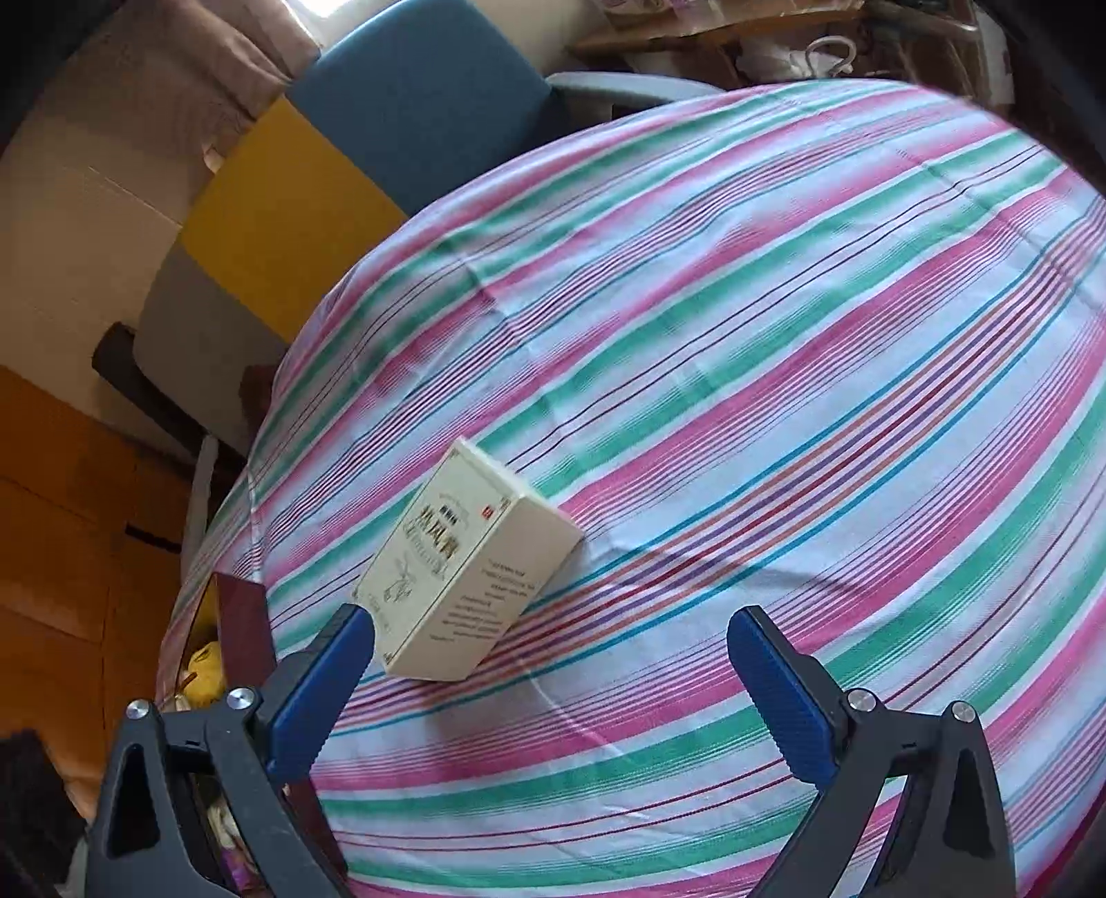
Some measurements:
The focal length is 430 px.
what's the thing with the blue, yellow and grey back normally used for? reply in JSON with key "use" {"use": "sitting on"}
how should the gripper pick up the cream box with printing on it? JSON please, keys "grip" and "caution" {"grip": "close the jaws on two opposite sides", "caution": "squeeze gently so the box doesn't get crushed"}
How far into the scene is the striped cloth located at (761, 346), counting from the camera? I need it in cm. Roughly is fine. 17
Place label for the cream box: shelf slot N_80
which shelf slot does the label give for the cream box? The label gives shelf slot N_80.
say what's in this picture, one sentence A two-jawed gripper with blue pads is over a striped cloth with a small cream printed box on it, with a multicoloured chair behind and an open dark red box off to the left.
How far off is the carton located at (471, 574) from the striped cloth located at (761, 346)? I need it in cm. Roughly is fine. 16
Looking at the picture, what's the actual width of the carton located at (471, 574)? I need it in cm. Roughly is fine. 7
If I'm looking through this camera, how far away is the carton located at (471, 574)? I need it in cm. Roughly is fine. 16
